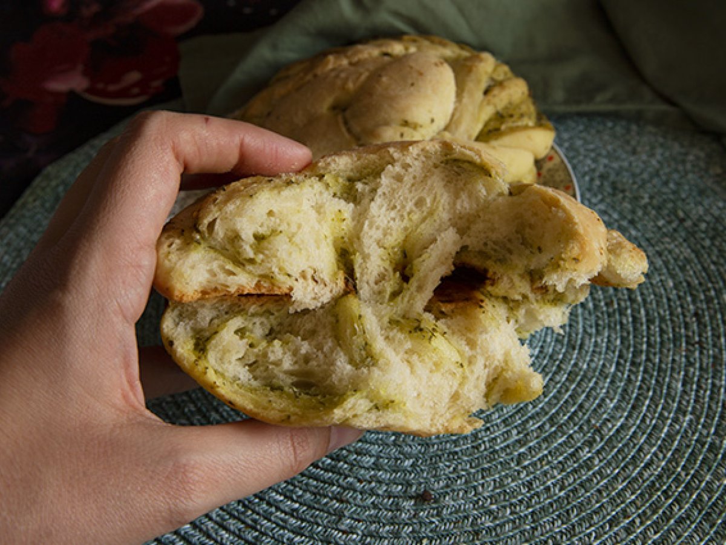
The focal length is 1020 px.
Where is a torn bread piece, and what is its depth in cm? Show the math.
Position in the image: (380, 286)
Edge pixels: (166, 311), (645, 260)
Size in pixels = √((645 - 166)² + (311 - 260)²) = 482 px
Actual size ≈ 13.5 cm
Depth = focal length · actual size / size in pixels = 1020 · 13.5 / 482 = 28.6 cm
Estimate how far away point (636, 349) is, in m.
0.379
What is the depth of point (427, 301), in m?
0.296
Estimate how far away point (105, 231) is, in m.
0.266
